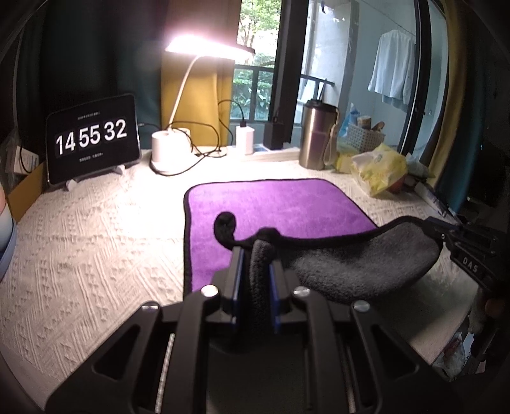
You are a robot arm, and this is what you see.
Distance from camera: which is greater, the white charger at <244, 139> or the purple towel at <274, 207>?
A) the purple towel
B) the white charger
B) the white charger
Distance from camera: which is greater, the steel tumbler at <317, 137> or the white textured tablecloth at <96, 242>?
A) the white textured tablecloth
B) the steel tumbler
B) the steel tumbler
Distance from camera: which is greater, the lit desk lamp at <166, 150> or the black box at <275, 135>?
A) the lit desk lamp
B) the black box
B) the black box
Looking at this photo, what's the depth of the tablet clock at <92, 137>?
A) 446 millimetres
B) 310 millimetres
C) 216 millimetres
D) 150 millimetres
B) 310 millimetres
